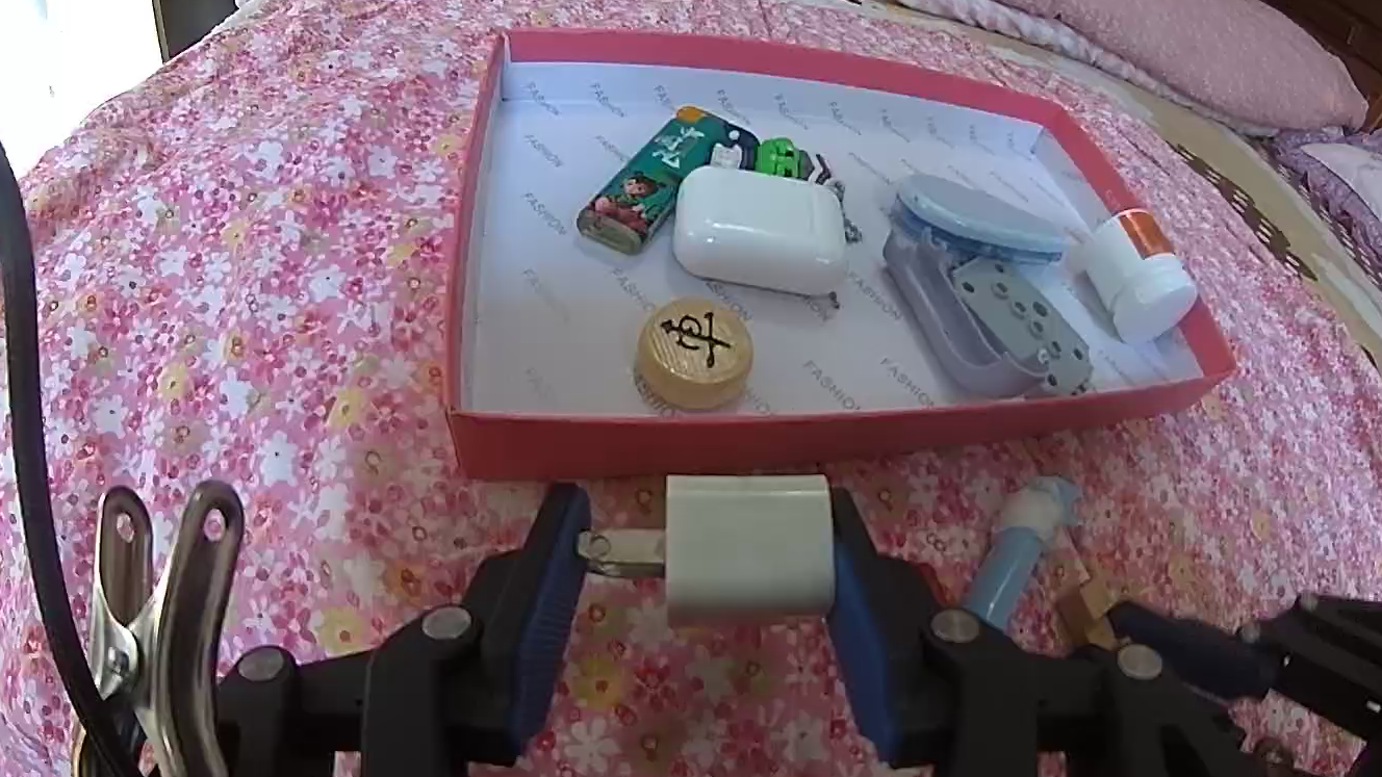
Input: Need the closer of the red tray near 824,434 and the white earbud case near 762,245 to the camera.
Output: red tray
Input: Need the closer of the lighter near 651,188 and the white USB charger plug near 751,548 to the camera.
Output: white USB charger plug
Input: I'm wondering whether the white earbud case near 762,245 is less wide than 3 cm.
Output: No.
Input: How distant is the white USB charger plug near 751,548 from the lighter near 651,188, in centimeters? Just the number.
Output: 13.4
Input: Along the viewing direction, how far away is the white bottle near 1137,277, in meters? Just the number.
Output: 0.206
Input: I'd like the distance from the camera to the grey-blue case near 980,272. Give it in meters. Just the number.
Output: 0.221
